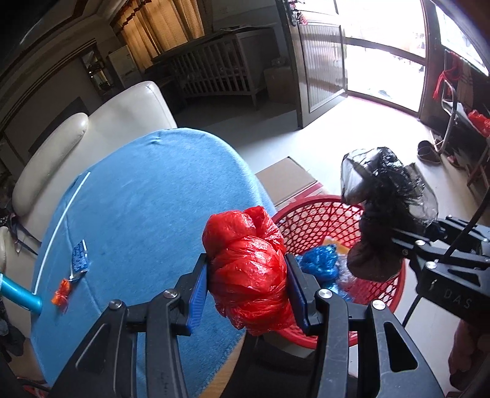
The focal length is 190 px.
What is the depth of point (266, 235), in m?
0.12
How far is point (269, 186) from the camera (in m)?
0.48
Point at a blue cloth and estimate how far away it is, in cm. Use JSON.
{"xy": [145, 203], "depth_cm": 31.4}
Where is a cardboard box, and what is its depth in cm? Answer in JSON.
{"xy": [284, 180], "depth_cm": 48.9}
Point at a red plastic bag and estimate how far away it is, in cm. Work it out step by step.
Pixel: (244, 245)
Endpoints: (208, 276), (286, 267)
Size in pixels = sqrt((286 - 208)^2 + (276 - 267)^2) = 79 px
True size: about 4.5 cm
Depth = focal length * true size / size in pixels = 190 * 4.5 / 79 = 10.8 cm
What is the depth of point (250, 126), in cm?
150.6
